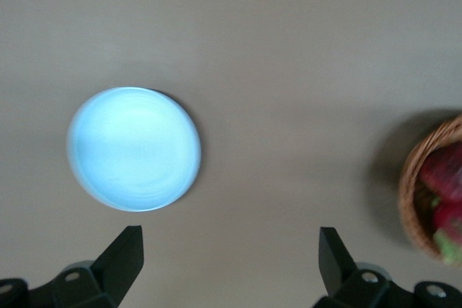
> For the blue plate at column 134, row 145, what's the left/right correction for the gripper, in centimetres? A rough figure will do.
Left by 17 cm.
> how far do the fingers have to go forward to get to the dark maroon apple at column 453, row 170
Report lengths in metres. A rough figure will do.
0.23 m.
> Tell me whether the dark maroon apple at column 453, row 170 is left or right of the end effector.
Right.
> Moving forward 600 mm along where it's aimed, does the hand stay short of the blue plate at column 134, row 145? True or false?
False.
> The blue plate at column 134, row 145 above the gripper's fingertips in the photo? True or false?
True.
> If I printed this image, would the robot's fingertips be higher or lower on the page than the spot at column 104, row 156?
Lower.
